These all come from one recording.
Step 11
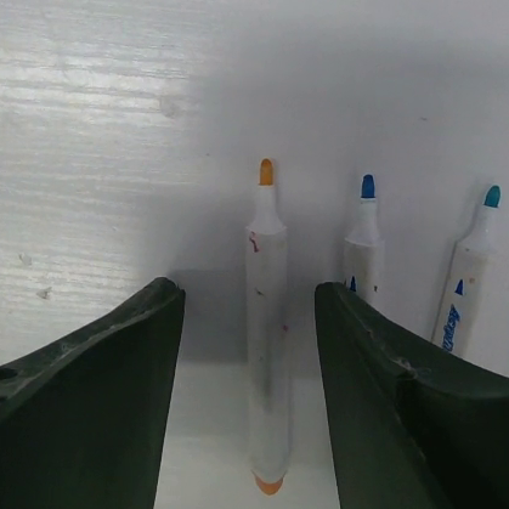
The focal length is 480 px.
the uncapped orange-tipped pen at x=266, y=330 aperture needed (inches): 0.5
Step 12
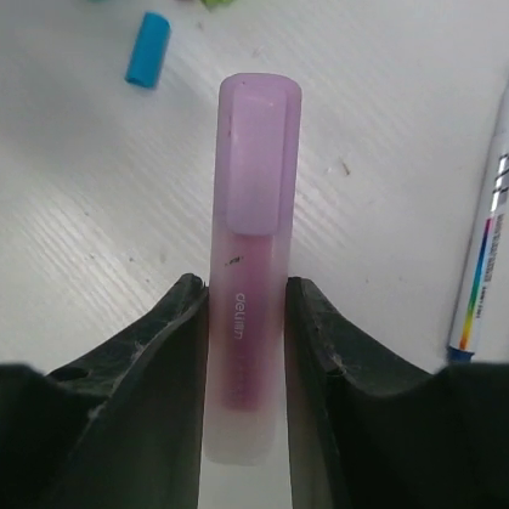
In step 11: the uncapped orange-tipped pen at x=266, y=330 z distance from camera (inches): 6.1
